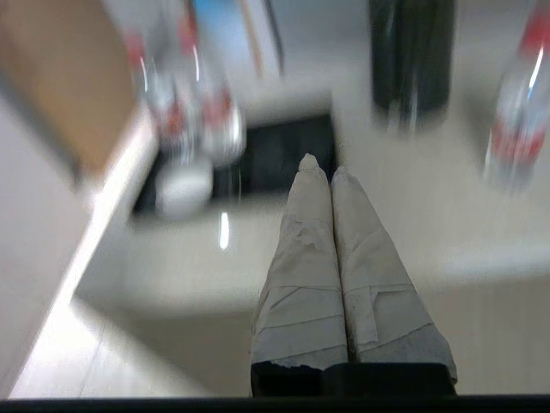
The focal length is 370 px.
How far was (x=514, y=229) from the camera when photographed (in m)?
0.418

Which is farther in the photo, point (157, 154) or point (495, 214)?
point (157, 154)

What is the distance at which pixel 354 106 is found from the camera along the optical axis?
0.676 meters

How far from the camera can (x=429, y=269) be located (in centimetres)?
41.4

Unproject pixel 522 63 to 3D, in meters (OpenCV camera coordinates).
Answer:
(0.248, -0.143, 0.353)

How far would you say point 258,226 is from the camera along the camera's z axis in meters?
0.522

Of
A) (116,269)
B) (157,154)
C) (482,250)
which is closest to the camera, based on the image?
(482,250)

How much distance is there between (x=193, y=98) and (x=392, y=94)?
31.7 cm

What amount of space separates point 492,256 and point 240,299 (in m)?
0.311

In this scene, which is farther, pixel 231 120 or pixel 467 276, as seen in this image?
pixel 231 120

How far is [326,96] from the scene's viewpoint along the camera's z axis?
72.0 centimetres

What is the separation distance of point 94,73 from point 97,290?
1.983m

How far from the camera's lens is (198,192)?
1.952 ft

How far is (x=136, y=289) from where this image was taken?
49.3 centimetres

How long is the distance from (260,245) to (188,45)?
32.4 centimetres

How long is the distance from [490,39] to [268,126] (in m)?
0.497

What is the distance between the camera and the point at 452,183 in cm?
48.9

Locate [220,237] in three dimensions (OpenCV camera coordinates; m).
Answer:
(-0.075, 0.043, 0.521)

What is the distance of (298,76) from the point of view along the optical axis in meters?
0.798

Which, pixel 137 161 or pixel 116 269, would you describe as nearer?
pixel 116 269

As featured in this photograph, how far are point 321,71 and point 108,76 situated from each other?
73.17 inches

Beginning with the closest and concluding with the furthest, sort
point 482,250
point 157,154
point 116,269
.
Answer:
point 482,250 < point 116,269 < point 157,154

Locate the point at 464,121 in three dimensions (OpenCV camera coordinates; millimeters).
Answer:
(305, -137, 572)
